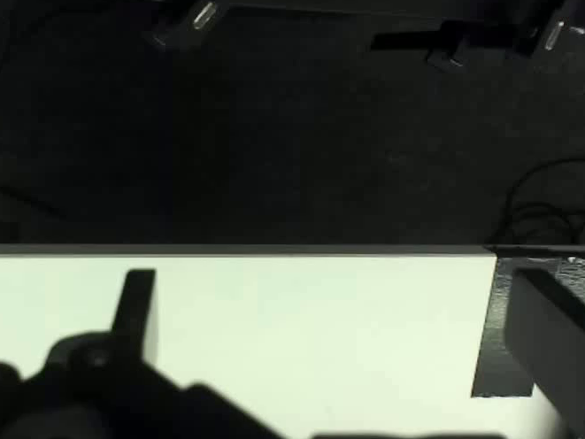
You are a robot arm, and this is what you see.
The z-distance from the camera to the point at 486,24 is 42 cm.
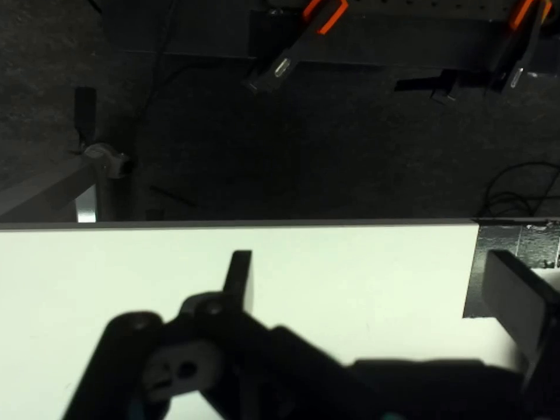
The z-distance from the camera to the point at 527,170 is 128 cm.
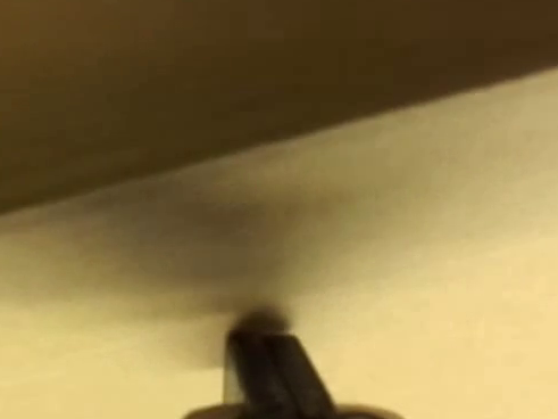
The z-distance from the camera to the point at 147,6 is 15 cm.
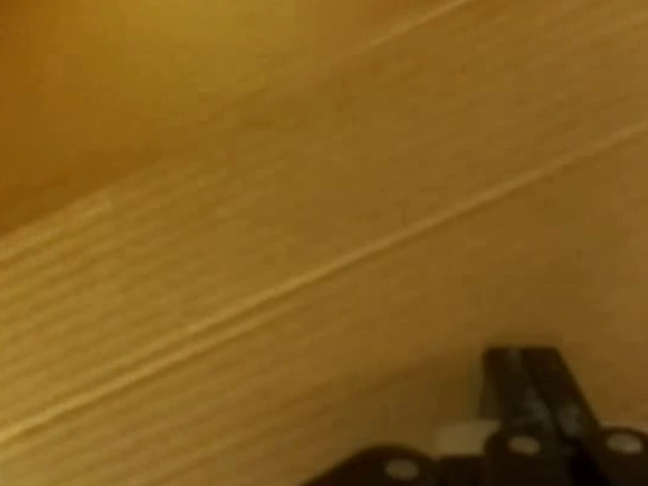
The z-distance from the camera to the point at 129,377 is 19 cm.
